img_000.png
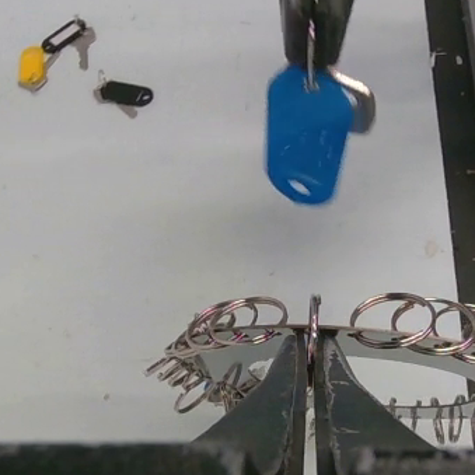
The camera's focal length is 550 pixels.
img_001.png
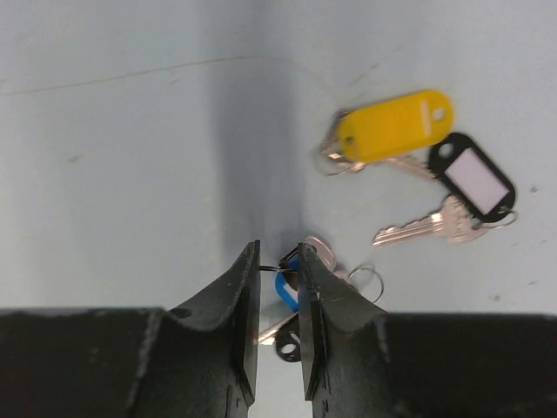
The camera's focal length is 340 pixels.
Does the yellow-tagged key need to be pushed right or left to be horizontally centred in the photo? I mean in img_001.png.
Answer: Left
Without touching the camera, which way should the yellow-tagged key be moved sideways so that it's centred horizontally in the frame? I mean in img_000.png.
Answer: Right
